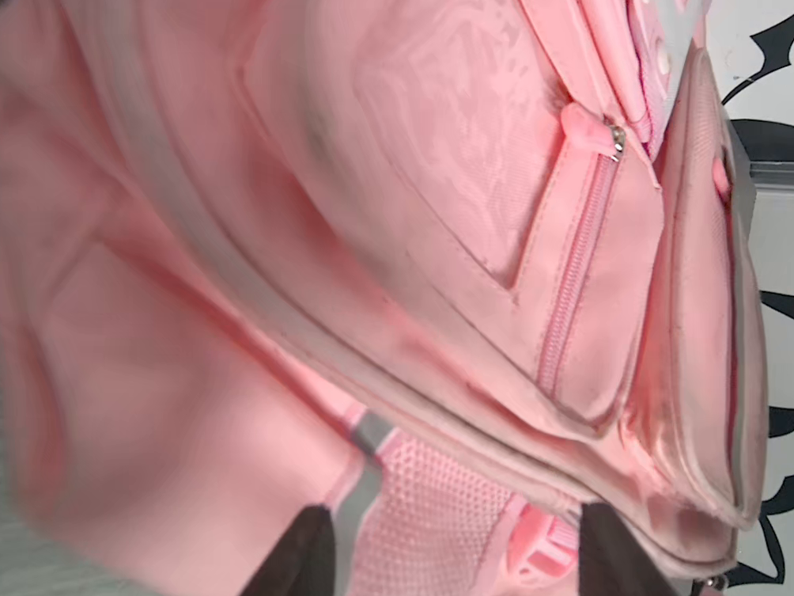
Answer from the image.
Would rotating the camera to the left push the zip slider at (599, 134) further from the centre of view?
Yes.
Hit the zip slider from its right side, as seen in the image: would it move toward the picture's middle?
Yes.
